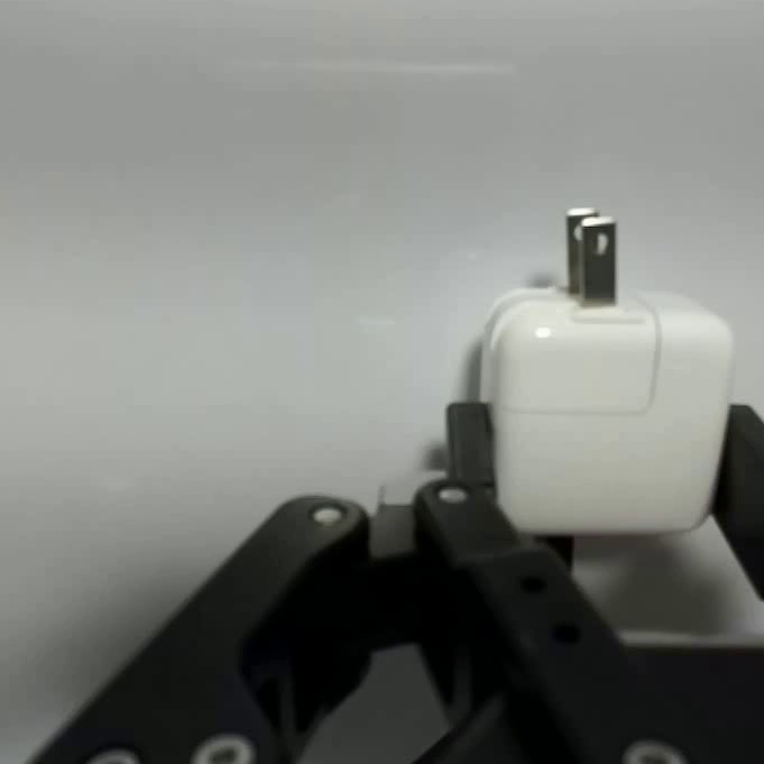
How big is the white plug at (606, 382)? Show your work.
Physical size ≈ 6.1 cm
Endpoints: (606, 218), (606, 533)
Apparent size = 533 − 218 = 315 px
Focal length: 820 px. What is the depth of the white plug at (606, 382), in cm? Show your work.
Depth = focal length × physical size / apparent size = 820 × 6.1 / 315 = 15.9 cm
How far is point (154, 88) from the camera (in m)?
0.174
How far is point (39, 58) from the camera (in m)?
0.169
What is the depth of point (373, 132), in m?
0.184
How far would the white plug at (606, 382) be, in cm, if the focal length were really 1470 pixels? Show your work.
Depth = focal length × physical size / apparent size = 1470 × 6.1 / 315 = 28.5 cm
